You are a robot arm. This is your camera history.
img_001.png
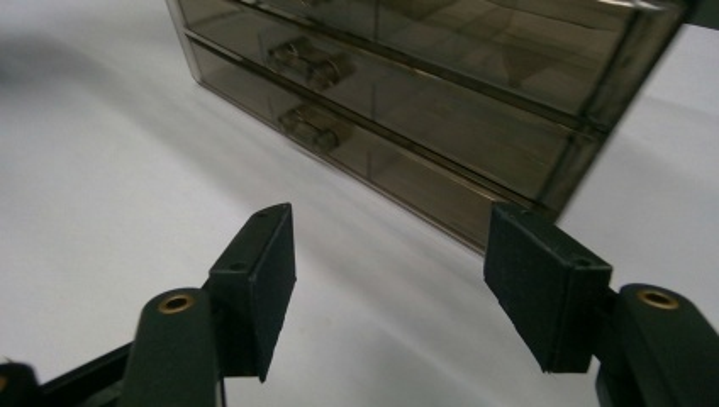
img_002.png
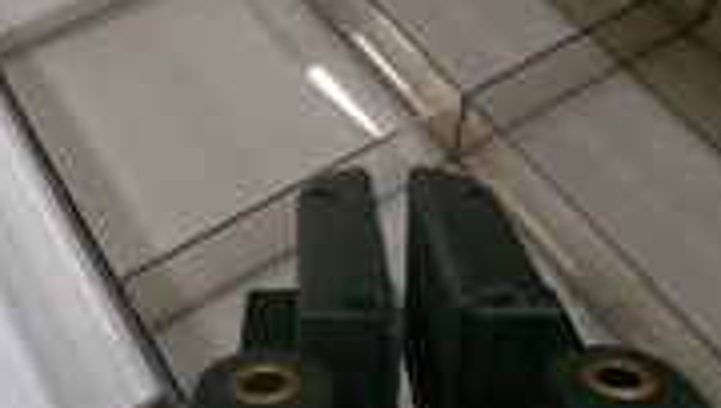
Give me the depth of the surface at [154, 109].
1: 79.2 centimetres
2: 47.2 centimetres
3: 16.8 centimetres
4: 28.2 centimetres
3

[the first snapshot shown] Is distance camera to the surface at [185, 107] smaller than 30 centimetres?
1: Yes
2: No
1

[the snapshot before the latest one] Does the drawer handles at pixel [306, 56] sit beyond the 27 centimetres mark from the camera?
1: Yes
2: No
2

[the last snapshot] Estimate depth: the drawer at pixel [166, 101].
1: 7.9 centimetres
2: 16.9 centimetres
2

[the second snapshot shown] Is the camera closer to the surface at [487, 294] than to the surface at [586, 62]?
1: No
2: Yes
2

